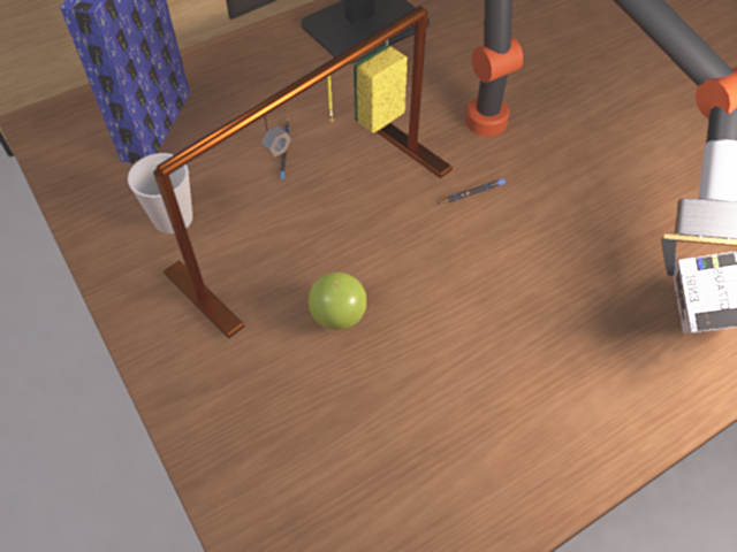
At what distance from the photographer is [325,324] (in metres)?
1.023

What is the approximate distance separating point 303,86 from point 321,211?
282 millimetres

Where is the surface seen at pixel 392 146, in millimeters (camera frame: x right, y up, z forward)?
(41, 226, 1274)

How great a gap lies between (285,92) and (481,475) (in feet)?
1.806

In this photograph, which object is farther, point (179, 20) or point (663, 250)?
point (179, 20)

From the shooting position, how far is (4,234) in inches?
86.18

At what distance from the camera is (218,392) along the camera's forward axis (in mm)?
1002

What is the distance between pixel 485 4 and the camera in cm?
112.2

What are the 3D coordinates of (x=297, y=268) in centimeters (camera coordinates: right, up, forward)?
(-10.9, 1.2, 112.3)

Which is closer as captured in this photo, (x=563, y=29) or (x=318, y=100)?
(x=318, y=100)

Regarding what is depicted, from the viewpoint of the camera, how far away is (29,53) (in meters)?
1.406

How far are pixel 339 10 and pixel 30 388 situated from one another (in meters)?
1.235

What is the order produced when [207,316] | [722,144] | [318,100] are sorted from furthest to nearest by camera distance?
[318,100] > [207,316] > [722,144]

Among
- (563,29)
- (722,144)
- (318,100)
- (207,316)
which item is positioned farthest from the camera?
(563,29)

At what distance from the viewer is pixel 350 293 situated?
1.010 m

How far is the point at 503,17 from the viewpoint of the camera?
112.2cm

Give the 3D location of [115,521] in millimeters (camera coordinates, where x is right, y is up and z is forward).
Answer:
(-587, -571, 1697)

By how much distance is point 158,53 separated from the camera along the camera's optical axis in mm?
1202

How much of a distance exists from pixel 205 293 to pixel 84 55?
39.1 centimetres

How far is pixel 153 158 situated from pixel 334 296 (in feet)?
1.217

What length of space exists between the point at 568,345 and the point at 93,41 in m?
0.805

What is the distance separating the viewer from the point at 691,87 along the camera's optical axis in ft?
4.468
